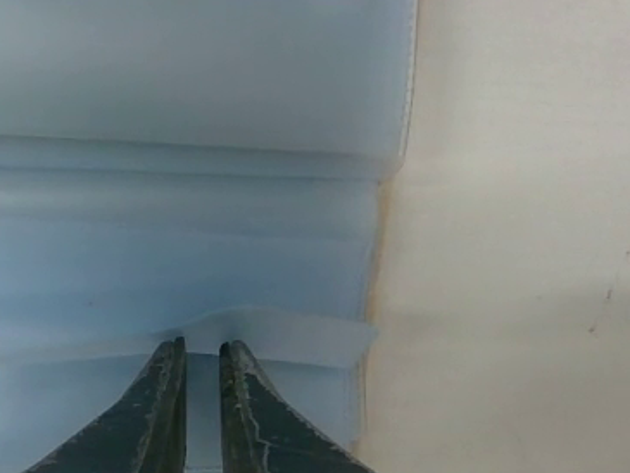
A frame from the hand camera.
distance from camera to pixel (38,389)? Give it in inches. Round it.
about 6 inches
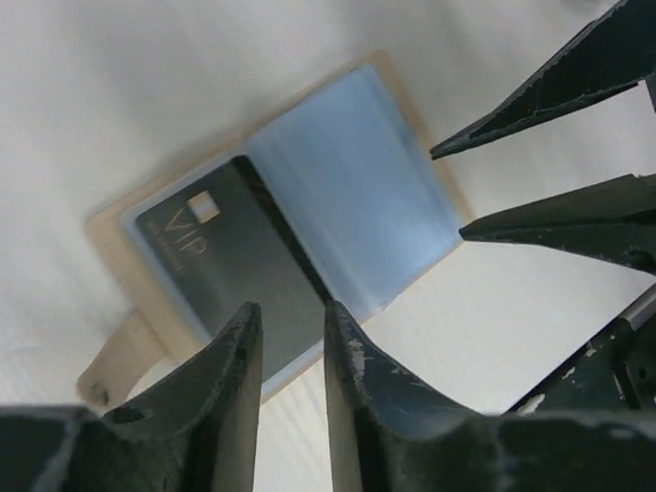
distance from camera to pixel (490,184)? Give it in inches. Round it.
about 11 inches
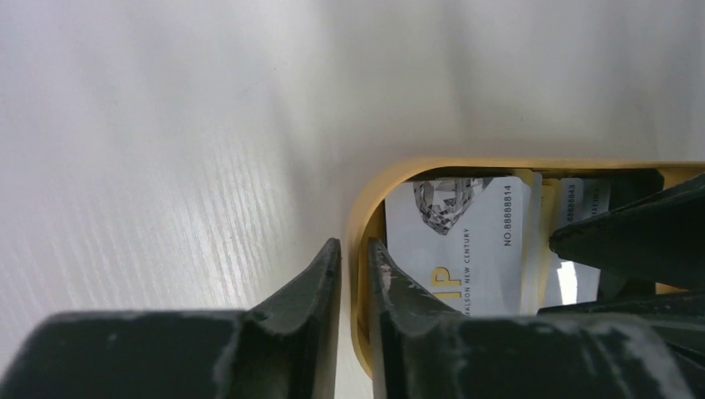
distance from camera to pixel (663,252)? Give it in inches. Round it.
about 6 inches
